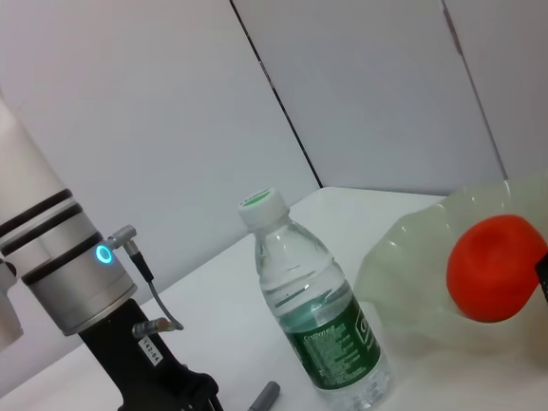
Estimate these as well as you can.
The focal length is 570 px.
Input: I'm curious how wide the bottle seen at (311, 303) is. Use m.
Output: 0.056 m
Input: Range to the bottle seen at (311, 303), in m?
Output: 0.399 m
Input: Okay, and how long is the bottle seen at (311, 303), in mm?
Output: 180 mm
